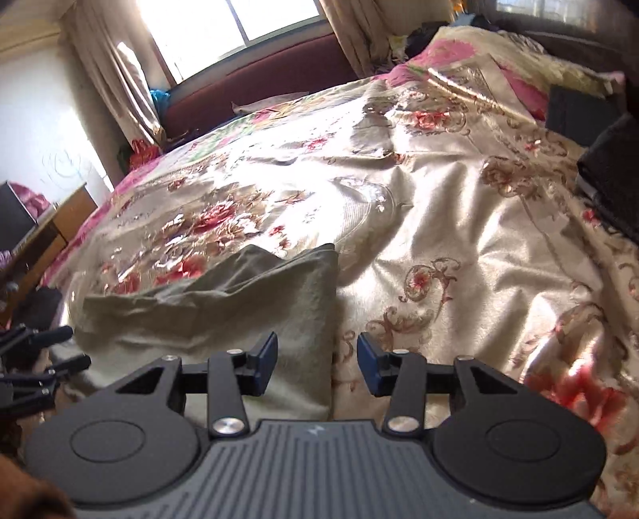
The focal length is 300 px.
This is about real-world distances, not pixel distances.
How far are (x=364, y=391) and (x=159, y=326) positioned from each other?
224 millimetres

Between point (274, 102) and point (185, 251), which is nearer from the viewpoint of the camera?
point (185, 251)

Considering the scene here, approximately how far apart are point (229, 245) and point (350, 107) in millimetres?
552

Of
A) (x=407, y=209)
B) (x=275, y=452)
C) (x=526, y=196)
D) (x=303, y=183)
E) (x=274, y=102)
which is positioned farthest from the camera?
(x=274, y=102)

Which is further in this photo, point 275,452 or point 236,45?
point 236,45

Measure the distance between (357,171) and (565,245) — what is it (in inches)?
13.04

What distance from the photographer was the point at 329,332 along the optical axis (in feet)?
0.77

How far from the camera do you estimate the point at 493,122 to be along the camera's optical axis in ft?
1.27

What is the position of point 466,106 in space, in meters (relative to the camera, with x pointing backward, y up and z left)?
(-0.472, 0.324, -0.299)

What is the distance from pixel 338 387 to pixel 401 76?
0.85 m

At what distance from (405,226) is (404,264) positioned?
0.07 meters

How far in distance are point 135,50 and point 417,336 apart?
116.29 inches

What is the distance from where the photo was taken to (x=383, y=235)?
31.9cm

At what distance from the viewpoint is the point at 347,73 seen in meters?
1.76

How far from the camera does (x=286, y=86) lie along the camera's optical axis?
1858 mm

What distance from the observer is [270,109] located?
3.709ft

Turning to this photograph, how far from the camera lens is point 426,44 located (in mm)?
1049

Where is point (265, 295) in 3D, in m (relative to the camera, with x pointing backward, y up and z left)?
(-0.276, -0.024, 0.047)

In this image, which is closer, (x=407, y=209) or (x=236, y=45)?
(x=407, y=209)

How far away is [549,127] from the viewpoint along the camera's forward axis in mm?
313

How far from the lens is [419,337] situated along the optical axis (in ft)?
0.70

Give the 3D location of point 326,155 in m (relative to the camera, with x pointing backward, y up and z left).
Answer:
(-0.555, 0.223, -0.021)

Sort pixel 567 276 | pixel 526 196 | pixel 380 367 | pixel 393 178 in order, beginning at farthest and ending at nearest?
pixel 393 178 > pixel 526 196 > pixel 567 276 > pixel 380 367
